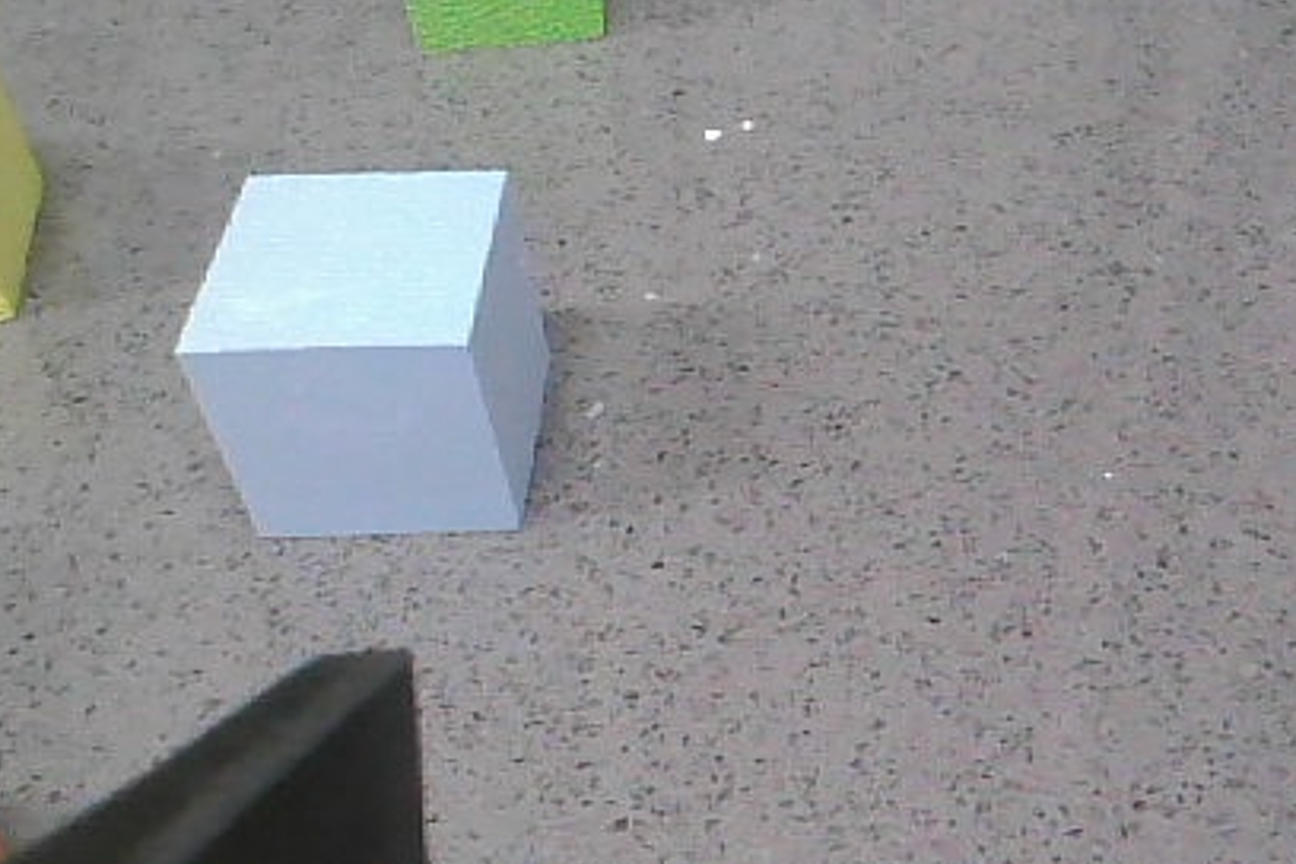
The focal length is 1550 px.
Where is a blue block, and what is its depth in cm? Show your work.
Pixel: (360, 351)
Edges: (360, 177), (367, 533)
Span in the image = sqrt((367 - 360)^2 + (533 - 177)^2) = 356 px
Real span ≈ 8.2 cm
Distance = focal length * real span / span in the image = 1550 * 8.2 / 356 = 35.7 cm
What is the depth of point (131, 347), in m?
0.41
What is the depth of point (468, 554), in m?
0.36
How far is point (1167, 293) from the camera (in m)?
0.42
